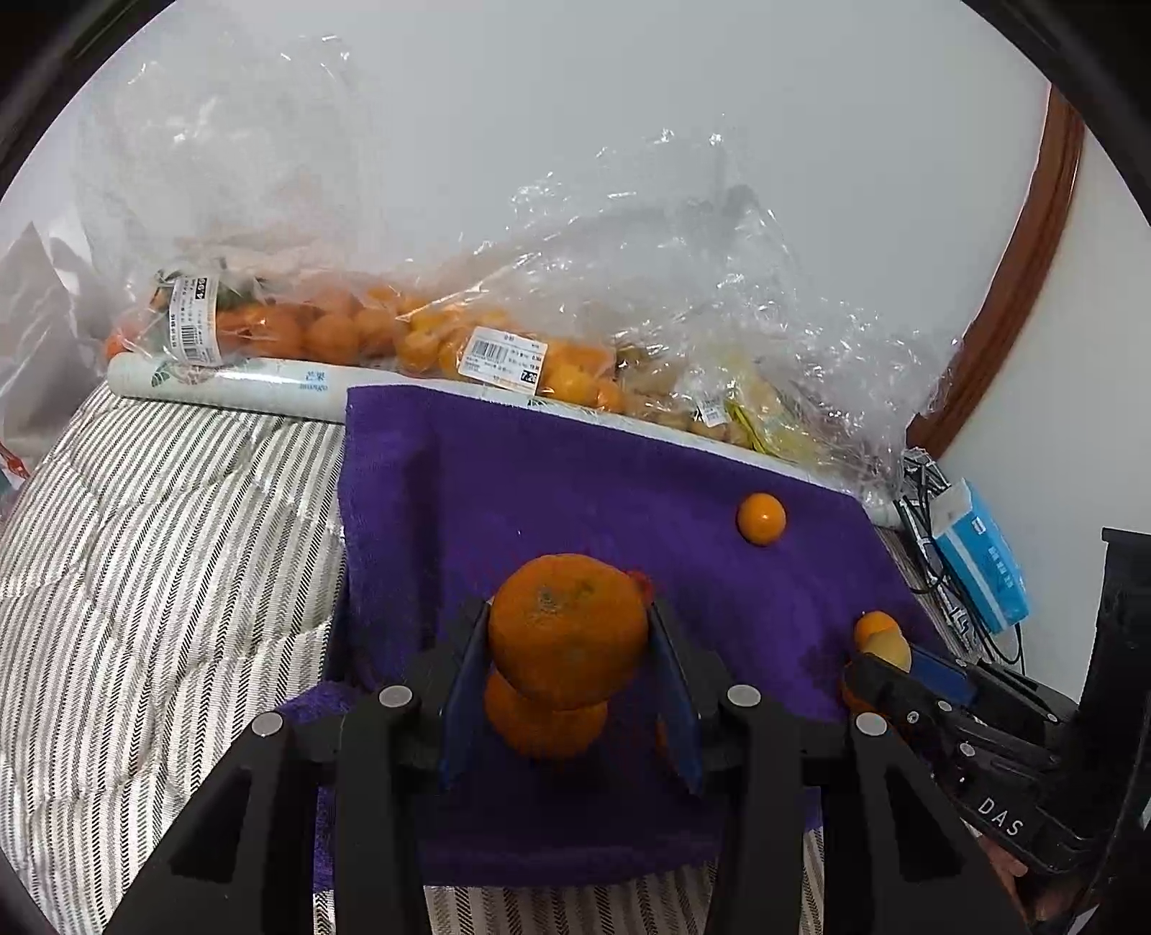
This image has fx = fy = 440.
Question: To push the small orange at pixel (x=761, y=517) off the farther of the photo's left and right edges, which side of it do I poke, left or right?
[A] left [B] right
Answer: [B]

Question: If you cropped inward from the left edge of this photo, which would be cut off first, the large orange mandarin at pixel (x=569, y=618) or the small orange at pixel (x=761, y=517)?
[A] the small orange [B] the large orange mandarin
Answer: [B]

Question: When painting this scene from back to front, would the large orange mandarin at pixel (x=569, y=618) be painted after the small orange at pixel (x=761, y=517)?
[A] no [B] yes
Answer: [B]

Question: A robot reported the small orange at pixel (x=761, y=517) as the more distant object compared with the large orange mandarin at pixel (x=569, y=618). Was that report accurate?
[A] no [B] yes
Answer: [B]

